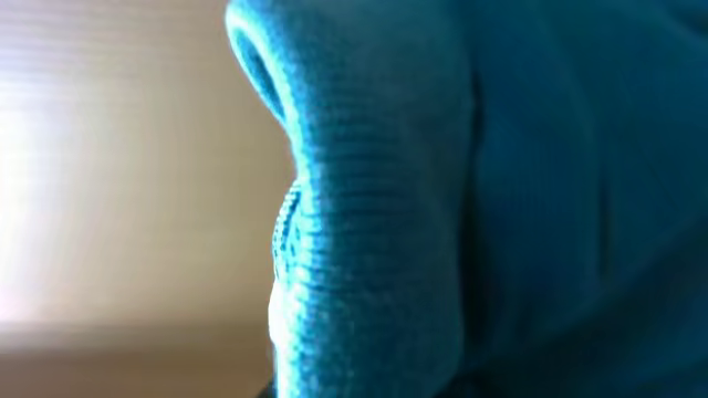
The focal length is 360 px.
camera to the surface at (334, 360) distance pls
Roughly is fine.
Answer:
about 6 centimetres
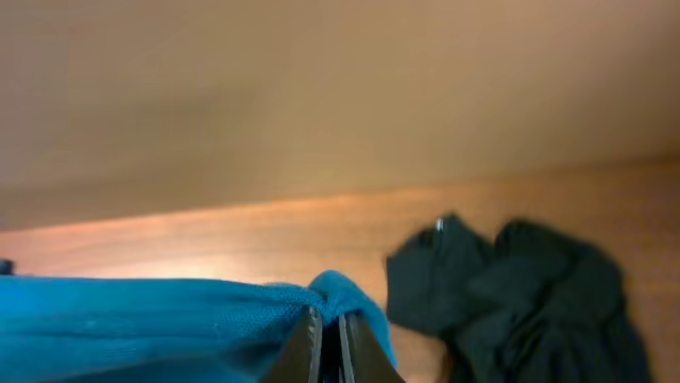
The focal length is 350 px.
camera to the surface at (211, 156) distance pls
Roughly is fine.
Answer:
about 50 centimetres
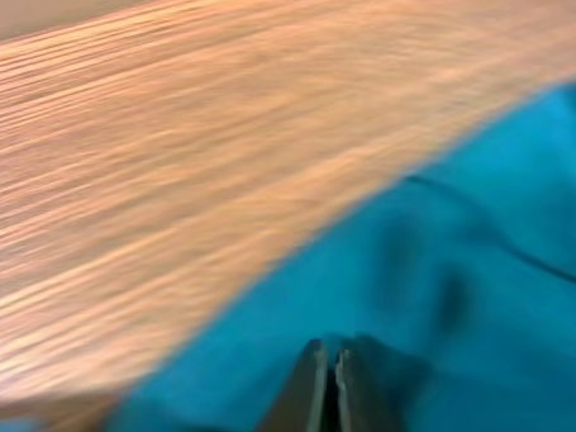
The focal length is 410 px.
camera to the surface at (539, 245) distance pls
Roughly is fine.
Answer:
about 12 centimetres
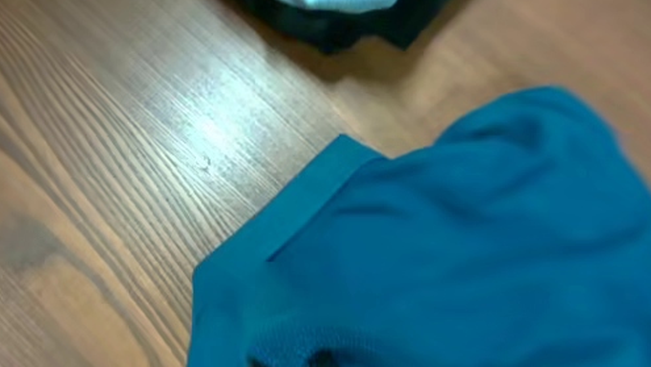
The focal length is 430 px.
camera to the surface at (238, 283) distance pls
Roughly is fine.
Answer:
about 31 centimetres
